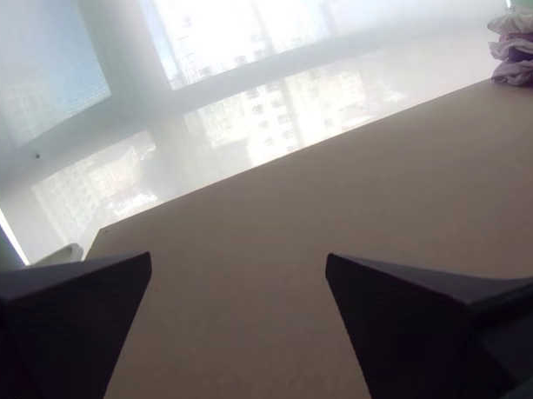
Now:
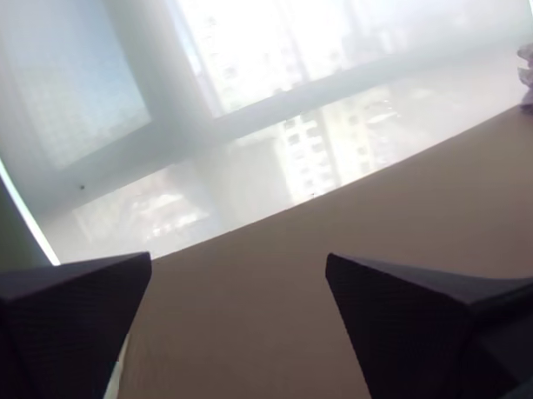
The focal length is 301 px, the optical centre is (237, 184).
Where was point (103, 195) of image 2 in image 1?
[62, 170]
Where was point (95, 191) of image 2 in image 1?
[54, 167]
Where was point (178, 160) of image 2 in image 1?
[137, 132]
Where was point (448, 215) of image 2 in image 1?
[422, 168]
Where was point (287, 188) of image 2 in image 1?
[250, 162]
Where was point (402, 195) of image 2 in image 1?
[370, 155]
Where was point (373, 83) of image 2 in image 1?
[340, 55]
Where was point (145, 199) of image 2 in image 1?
[103, 174]
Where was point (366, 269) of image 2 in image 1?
on the gripper
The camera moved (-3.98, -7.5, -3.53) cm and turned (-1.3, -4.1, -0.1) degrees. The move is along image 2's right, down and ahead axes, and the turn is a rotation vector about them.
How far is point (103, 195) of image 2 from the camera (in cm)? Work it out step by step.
Match in image 1: (62, 170)
Lens distortion: too large to triangulate
Estimated depth ≈ 69.9 cm
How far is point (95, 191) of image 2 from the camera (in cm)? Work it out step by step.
Match in image 1: (54, 167)
Lens distortion: too large to triangulate
Estimated depth ≈ 69.4 cm
